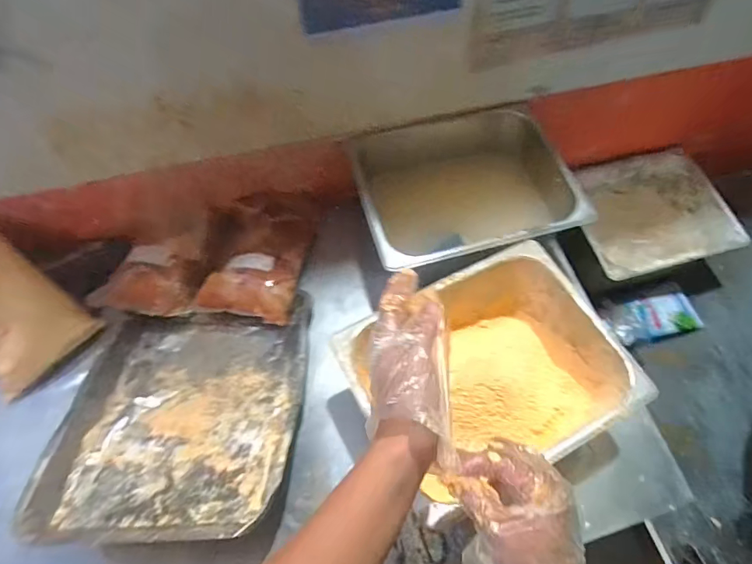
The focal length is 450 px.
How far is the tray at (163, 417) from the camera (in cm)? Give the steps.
Opposite edges: (14, 532), (309, 297)
Physical size: about 51.0 cm
Apparent size = sqrt((309 - 14)^2 + (532 - 297)^2) = 377 px
Depth = focal length * physical size / apparent size = 450 * 51.0 / 377 = 60.9 cm
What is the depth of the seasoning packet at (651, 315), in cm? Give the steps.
Opposite edges: (607, 325), (697, 313)
Physical size: about 19.0 cm
Apparent size = sqrt((697 - 607)^2 + (325 - 313)^2) = 91 px
Depth = focal length * physical size / apparent size = 450 * 19.0 / 91 = 94.0 cm
